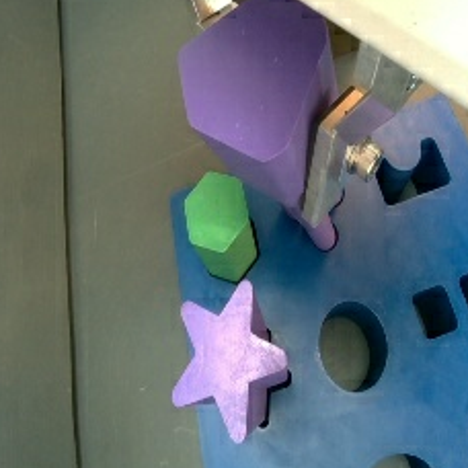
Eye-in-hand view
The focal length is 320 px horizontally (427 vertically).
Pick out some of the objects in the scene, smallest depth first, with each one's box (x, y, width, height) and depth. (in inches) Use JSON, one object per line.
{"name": "purple star block", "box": [172, 281, 115, 162], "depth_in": 4.6}
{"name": "green hexagonal block", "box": [185, 172, 72, 109], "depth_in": 7.4}

